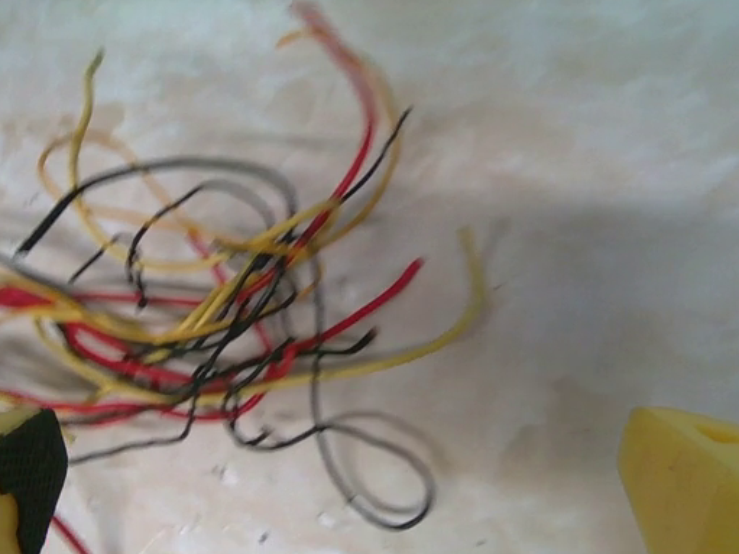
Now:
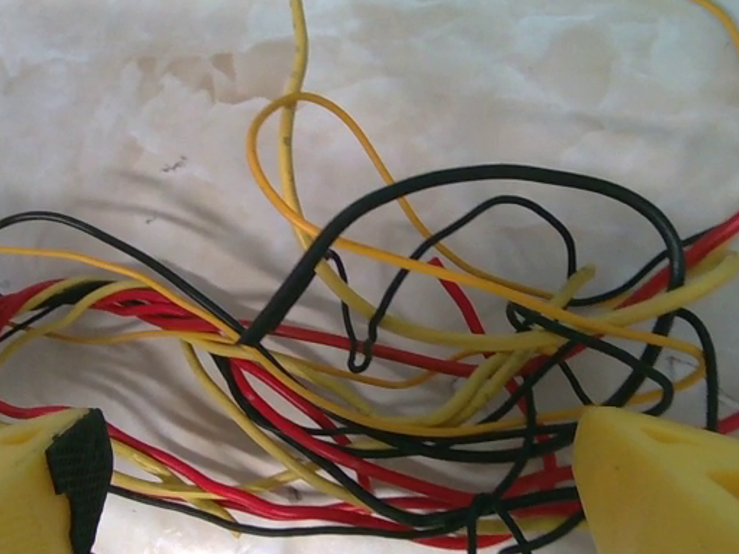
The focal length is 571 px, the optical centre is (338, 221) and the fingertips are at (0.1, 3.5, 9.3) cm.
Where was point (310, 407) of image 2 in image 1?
[118, 342]
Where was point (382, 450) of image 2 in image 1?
[161, 358]
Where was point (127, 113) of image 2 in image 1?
out of view
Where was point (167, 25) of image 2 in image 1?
[24, 98]
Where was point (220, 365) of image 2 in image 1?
[59, 330]
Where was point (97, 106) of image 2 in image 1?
out of view
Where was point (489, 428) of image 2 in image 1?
[218, 326]
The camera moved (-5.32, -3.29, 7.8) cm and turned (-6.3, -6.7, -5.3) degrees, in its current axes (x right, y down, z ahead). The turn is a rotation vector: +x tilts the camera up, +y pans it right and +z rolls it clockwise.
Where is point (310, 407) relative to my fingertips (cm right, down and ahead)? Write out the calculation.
Match in image 1: (118, 342)
Lens distortion: small
With the camera's turn undone = (118, 342) rotated by (6.3, 6.7, 5.3) degrees = (188, 258)
Parallax in y = 258 - 407 = -149 px
Pixels from centre = 258 - 221 = 37 px
Depth = (focal length × move down - pixels from centre × move ahead) / parallax = (571 × (-3.29) - 37 × 7.8) / (-149) = (-1878.59 - 288.6) / (-149) = -2167.19 / (-149) = 14.5 cm
Right of the camera = (x - centre x) × depth / focal length = (310 - 338) × 14.5 / 571 = -0.7 cm
Down from the camera = (y - centre y) × depth / focal length = (407 - 221) × 14.5 / 571 = 4.7 cm
From the fingertips = (right, down, depth) - fingertips = (-0.7, 4.7, 14.5) - (0.1, 3.5, 9.3) = (-0.8, 1.2, 5.2) cm
Between the fingers? no
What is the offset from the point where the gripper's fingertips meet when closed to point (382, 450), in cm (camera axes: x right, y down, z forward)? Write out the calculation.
Match in image 1: (161, 358)
Lens distortion: small
With the camera's turn undone = (161, 358) rotated by (6.3, 6.7, 5.3) degrees = (226, 277)
Parallax in y = 277 - 450 = -173 px
Pixels from centre = 277 - 221 = 56 px
Depth = (focal length × move down - pixels from centre × move ahead) / parallax = (571 × (-3.29) - 56 × 7.8) / (-173) = (-1878.59 - 436.8) / (-173) = -2315.39 / (-173) = 13.4 cm
Right of the camera = (x - centre x) × depth / focal length = (382 - 338) × 13.4 / 571 = 1.0 cm
Down from the camera = (y - centre y) × depth / focal length = (450 - 221) × 13.4 / 571 = 5.4 cm
From the fingertips = (right, down, depth) - fingertips = (1.0, 5.4, 13.4) - (0.1, 3.5, 9.3) = (0.9, 1.9, 4.1) cm
Between the fingers? no
